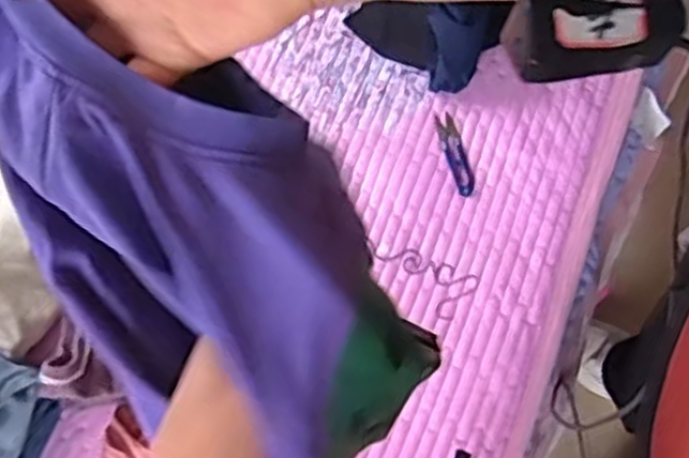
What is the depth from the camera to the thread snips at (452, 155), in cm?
94.9
